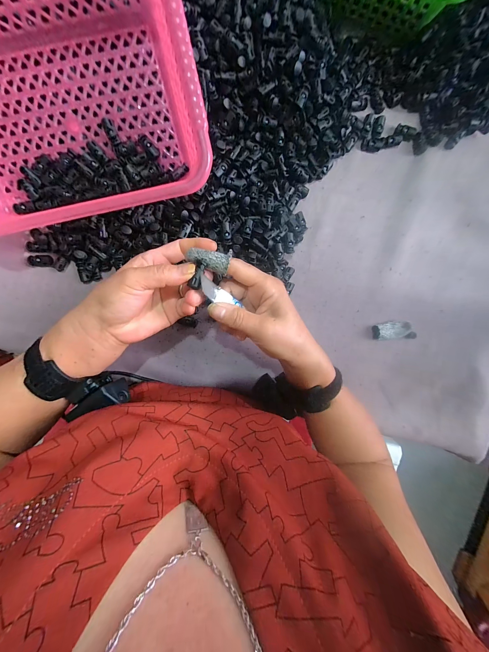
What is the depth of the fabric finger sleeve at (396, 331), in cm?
36.3
